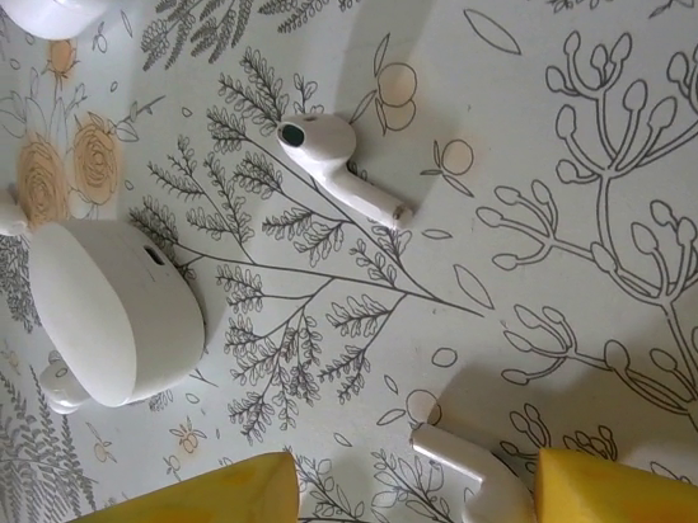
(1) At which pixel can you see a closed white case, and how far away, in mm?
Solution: (115, 312), 126 mm
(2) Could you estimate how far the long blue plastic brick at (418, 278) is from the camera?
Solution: This image doesn't seem to have a long blue plastic brick in it.
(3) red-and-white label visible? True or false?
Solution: false
